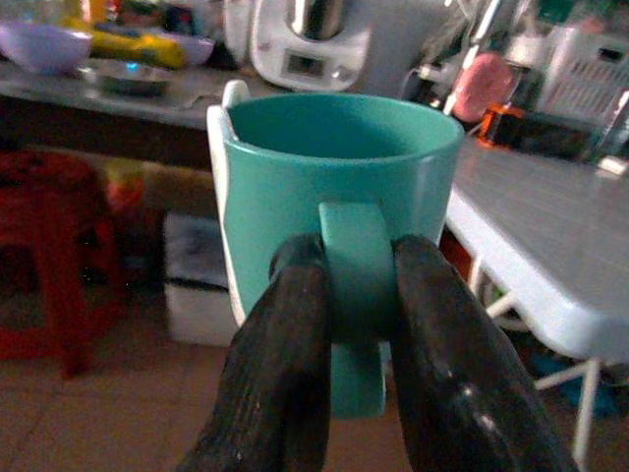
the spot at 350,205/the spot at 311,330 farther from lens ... The spot at 350,205
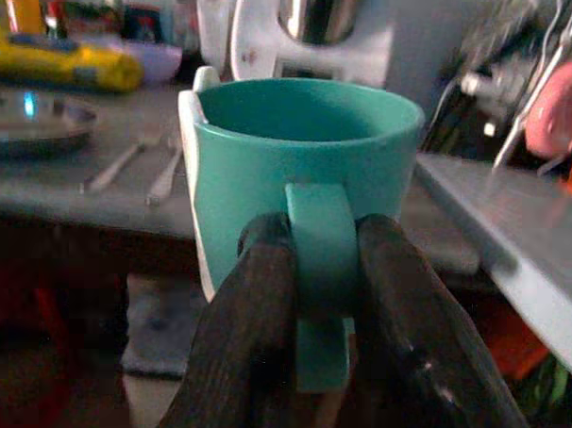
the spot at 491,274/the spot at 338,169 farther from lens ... The spot at 491,274
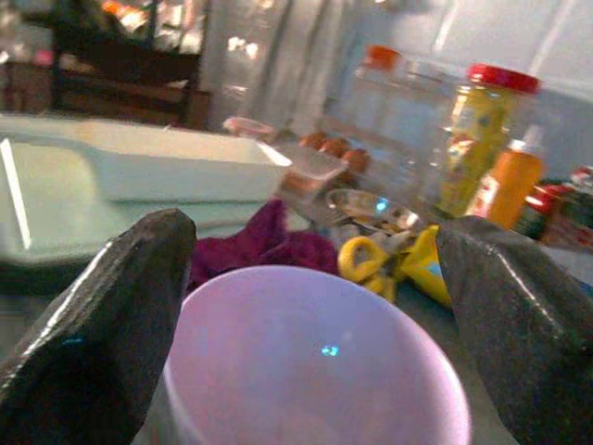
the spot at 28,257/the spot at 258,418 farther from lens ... The spot at 28,257
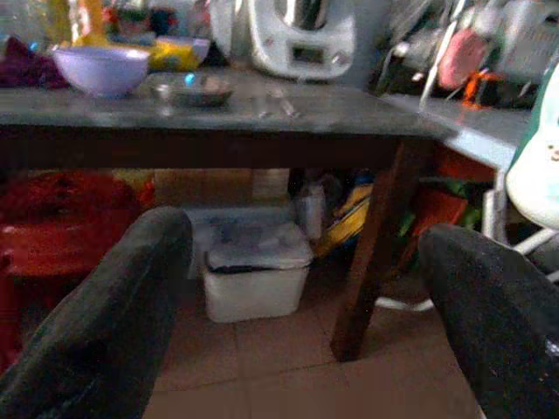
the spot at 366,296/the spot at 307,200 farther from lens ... The spot at 307,200
